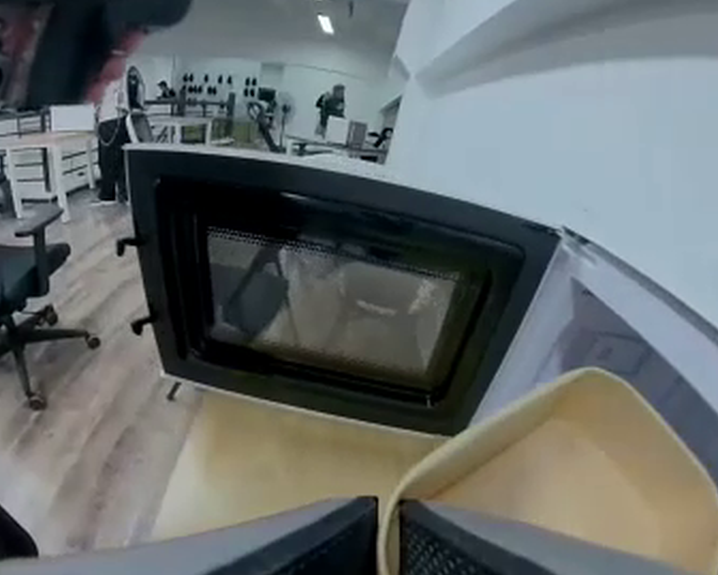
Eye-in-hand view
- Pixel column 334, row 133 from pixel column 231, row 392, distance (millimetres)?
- ~3540 millimetres
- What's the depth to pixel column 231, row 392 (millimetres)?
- About 350 millimetres from the camera.
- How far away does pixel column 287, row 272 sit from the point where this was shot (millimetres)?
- Around 283 millimetres.
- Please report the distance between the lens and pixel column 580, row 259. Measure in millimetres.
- I'd say 201 millimetres.
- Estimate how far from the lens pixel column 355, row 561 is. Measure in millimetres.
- Depth: 78 millimetres.
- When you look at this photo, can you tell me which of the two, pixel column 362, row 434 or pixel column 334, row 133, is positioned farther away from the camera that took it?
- It's pixel column 334, row 133.
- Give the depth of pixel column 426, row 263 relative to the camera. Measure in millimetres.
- It's 255 millimetres away.
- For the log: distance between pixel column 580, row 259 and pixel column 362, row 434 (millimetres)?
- Close to 281 millimetres.
